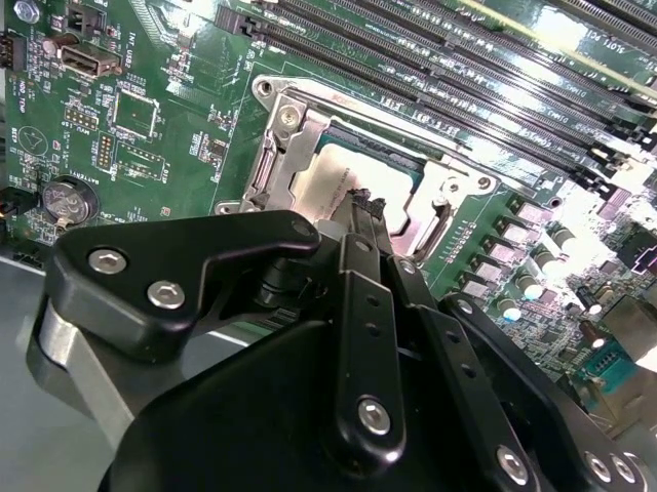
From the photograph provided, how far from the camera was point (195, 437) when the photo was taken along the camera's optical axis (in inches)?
2.23

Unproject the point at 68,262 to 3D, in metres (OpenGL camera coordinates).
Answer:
(-0.045, -0.003, -0.070)

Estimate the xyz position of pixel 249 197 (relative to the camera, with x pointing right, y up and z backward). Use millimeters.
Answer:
(-32, 19, -169)

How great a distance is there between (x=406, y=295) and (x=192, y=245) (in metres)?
0.056

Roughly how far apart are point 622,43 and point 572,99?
0.022 meters

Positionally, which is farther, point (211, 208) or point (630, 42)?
point (211, 208)

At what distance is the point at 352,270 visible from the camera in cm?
10.3

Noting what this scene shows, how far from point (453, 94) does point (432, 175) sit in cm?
3.0

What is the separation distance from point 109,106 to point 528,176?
0.169m

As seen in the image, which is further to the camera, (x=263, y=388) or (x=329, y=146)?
(x=329, y=146)

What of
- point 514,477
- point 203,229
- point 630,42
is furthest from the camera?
point 630,42

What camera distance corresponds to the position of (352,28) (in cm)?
13.7

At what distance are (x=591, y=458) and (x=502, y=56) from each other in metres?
0.123

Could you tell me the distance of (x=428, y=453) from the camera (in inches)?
2.79

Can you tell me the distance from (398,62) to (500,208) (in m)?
0.074

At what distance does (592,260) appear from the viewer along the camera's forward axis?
7.05 inches

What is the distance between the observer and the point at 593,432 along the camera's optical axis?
0.087 metres

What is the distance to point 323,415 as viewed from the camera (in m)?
0.066

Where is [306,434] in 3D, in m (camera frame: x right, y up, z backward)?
(-0.003, -0.030, -0.064)

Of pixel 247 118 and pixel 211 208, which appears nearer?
pixel 247 118

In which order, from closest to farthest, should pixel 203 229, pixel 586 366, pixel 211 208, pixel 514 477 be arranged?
pixel 514 477
pixel 203 229
pixel 211 208
pixel 586 366

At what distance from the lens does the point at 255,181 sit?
0.164 meters

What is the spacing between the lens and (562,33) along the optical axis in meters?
0.135
